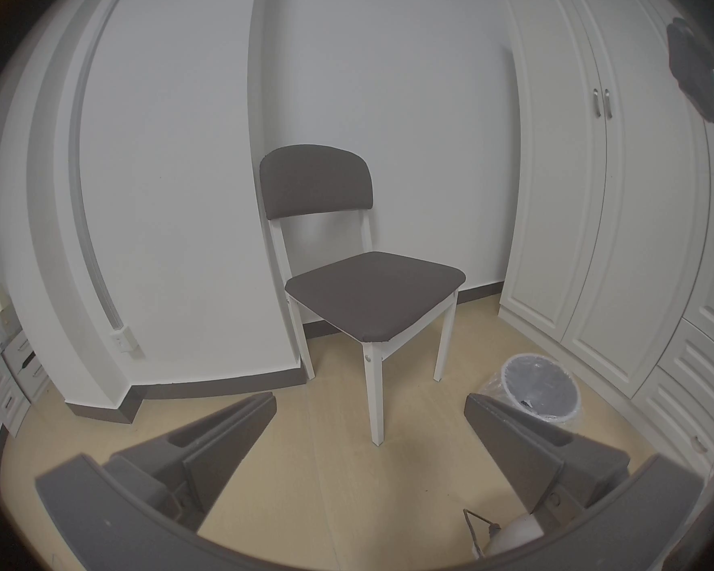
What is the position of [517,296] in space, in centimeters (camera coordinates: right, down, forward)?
(80.3, 4.6, 87.6)

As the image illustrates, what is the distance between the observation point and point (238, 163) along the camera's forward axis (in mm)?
441

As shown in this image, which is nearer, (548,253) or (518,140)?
(548,253)

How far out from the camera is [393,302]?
41.7 centimetres

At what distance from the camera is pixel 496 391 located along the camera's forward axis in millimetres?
409

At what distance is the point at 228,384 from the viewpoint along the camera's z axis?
676 millimetres

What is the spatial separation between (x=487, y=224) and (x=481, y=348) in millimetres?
686

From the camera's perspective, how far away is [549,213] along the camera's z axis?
0.635 metres

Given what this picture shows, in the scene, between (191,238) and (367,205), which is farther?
(367,205)

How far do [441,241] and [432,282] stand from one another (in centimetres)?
60.6

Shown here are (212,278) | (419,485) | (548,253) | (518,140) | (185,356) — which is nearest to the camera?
(419,485)

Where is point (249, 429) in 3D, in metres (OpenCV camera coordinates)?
(-0.045, 0.059, 0.070)

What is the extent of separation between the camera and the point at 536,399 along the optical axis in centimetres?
43.4

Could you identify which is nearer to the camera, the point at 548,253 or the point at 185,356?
the point at 185,356

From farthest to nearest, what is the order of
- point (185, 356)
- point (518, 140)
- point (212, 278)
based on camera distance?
point (518, 140) > point (185, 356) > point (212, 278)

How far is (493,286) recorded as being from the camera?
1216mm

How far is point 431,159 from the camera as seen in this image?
824mm

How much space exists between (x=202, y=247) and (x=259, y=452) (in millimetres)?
625

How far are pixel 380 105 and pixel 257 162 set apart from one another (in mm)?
562

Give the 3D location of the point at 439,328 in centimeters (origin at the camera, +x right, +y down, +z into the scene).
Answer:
(41.6, 21.9, 100.2)

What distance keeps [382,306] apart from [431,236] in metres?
0.709

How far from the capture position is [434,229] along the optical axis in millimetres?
963

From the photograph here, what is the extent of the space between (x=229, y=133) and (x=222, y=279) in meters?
0.388
